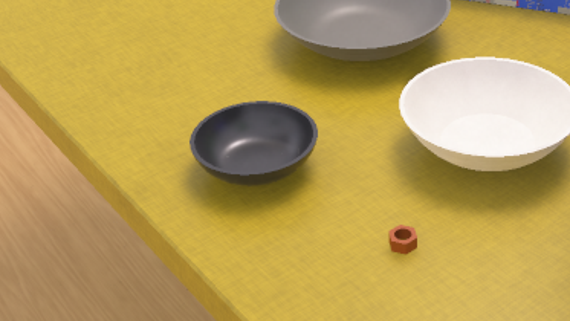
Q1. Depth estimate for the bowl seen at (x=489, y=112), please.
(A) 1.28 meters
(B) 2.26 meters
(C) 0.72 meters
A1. (C)

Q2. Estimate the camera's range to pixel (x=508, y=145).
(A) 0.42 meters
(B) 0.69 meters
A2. (B)

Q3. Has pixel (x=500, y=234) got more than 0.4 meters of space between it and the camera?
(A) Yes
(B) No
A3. (A)

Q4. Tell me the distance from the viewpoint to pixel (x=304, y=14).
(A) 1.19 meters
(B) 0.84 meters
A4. (B)

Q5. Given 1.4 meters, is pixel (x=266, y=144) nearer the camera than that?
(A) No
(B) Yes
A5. (B)

